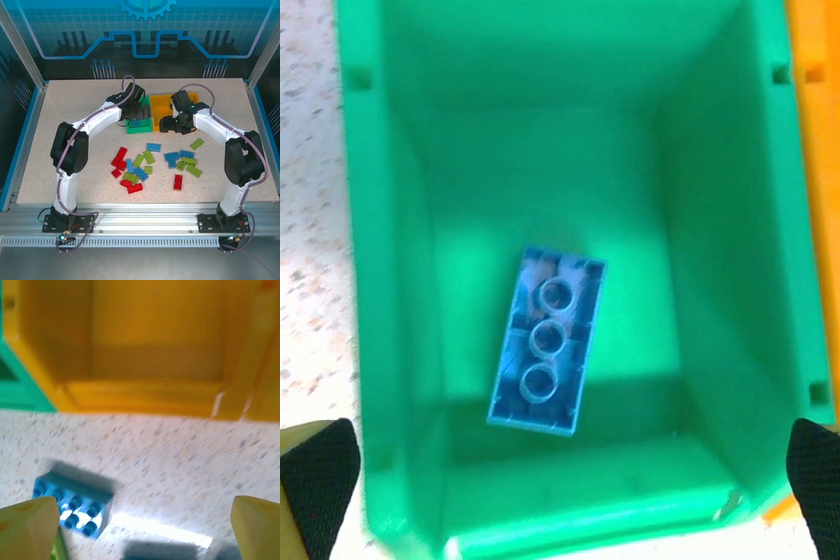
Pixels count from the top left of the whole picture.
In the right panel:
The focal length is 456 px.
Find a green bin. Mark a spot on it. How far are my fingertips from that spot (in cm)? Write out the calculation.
Where the fingertips would meet: pixel (572, 446), depth ≈ 9.3 cm
Green bin: pixel (392, 292), depth ≈ 10.5 cm
Forward = object depth − fingertip depth = 10.5 − 9.3 = 1.2 cm
Right of the fingertips ≈ -4.2 cm
Down from the fingertips ≈ -3.1 cm
Total distance = √(forward² + right² + down²) = √(1.2² + (-4.2)² + (-3.1)²) = 5.4 cm
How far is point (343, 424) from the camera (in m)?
0.09
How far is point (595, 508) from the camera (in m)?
0.15
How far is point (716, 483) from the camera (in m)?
0.15
